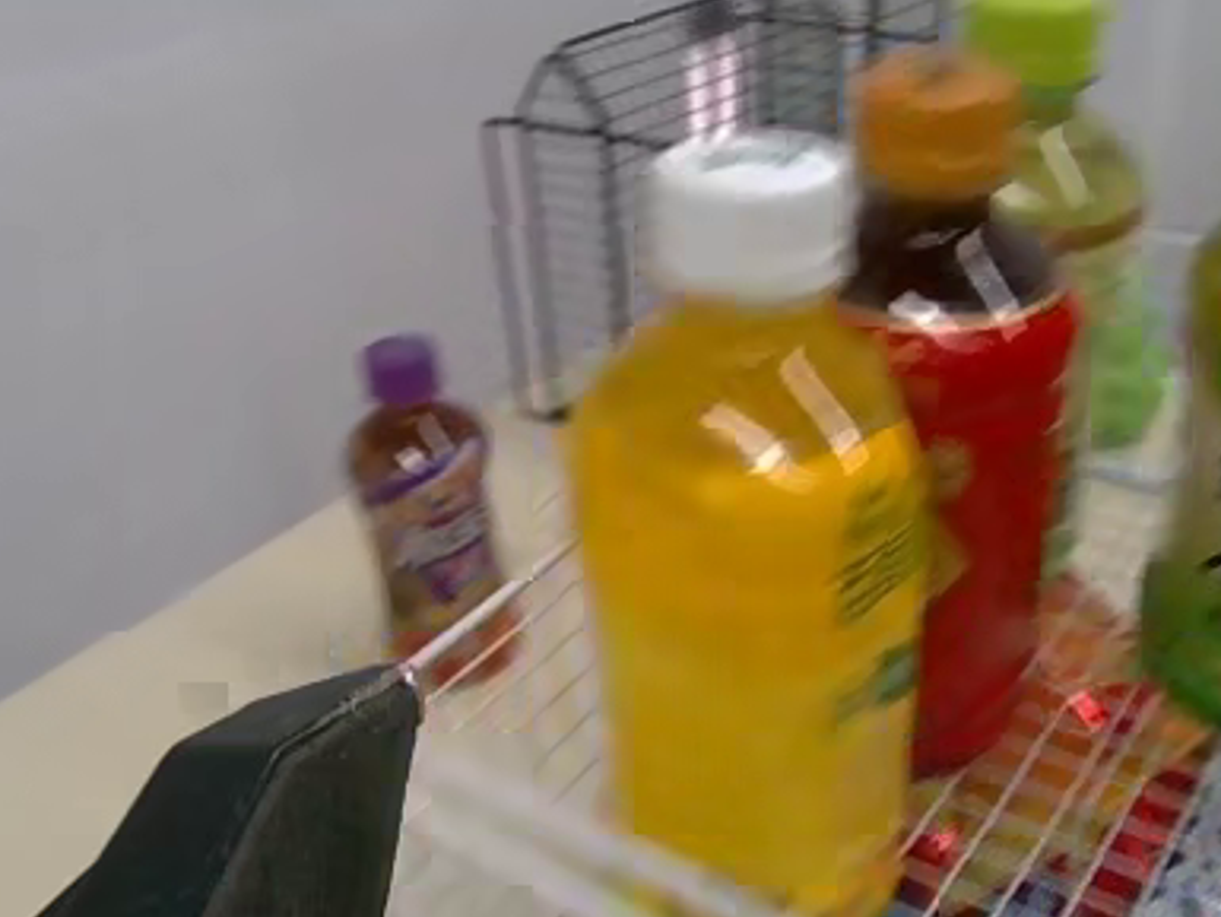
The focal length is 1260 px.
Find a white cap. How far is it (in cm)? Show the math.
Pixel: (753, 207)
Edge pixels: (648, 215), (851, 215)
Apparent span = 851 − 648 = 203 px
Real span ≈ 3.0 cm
Distance = focal length × real span ÷ apparent span = 1260 × 3.0 ÷ 203 = 18.6 cm
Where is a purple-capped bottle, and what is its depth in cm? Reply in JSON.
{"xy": [423, 445], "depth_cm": 50.5}
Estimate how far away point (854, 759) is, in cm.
22.3
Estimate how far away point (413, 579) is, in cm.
53.1
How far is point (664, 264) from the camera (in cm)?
18.7
